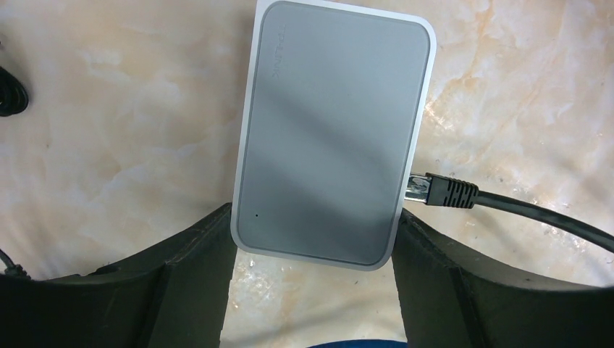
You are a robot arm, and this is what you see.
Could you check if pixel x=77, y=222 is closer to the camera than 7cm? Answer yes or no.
No.
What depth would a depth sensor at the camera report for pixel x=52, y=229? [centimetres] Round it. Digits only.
14
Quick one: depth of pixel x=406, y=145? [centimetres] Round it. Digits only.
12
